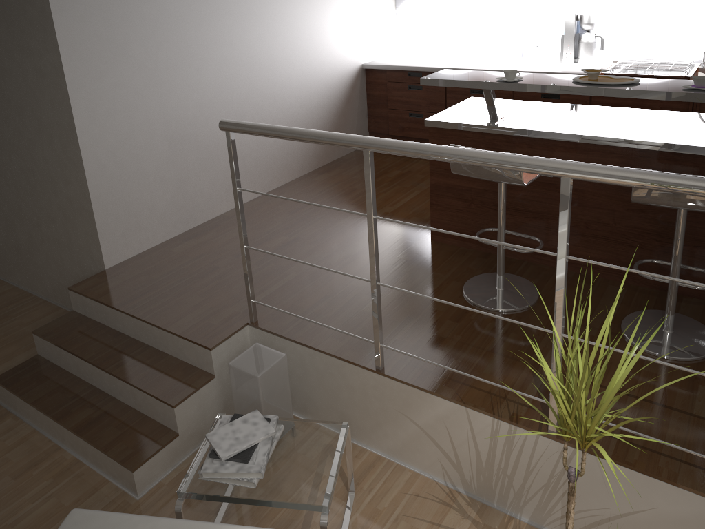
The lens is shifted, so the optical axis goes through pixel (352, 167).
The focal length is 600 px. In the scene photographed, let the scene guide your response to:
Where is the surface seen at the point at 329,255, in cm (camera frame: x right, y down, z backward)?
(-14, 54, -372)

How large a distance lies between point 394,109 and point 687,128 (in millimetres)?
2960

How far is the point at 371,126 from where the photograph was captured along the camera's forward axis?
594cm

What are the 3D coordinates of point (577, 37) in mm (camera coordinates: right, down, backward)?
(1891, -1097, -5072)

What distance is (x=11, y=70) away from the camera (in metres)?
3.66

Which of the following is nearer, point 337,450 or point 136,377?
point 337,450

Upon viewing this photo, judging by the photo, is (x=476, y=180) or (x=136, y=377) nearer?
(x=136, y=377)

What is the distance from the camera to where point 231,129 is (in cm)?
270

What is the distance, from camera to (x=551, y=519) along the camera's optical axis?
7.60 ft

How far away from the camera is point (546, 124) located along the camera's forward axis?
332 centimetres

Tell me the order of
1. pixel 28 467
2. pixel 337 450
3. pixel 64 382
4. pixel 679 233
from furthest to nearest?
1. pixel 64 382
2. pixel 28 467
3. pixel 679 233
4. pixel 337 450

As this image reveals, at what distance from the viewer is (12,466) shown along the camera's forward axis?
283 cm

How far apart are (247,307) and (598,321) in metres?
1.76

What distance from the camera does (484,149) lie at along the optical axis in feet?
11.3

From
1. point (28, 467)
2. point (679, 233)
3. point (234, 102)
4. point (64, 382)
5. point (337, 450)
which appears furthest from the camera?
point (234, 102)

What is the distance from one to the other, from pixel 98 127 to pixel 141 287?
3.18ft

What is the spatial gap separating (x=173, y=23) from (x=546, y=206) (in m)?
2.57

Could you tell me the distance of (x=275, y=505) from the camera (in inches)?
81.7

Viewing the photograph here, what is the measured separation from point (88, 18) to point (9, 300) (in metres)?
2.25

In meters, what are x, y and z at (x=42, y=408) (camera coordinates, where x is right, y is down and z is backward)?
(-1.53, 1.19, -2.97)

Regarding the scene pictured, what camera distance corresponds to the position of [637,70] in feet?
16.1

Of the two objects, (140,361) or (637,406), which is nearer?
(637,406)

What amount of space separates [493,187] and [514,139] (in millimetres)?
324
